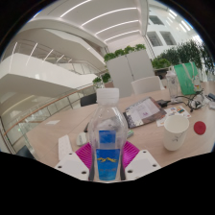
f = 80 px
estimated depth of the desk @ (57, 134): 23.2 inches
estimated depth of the white cup @ (176, 129): 8.0 inches
estimated depth of pixel (66, 131): 23.4 inches
estimated depth of pixel (43, 92): 109.3 inches
estimated depth of pixel (178, 111): 13.5 inches
estimated depth of pixel (127, 72): 103.3 inches
viewer distance to pixel (53, 154): 13.5 inches
pixel (98, 39)-pixel (44, 133) closer to camera: pixel (44, 133)
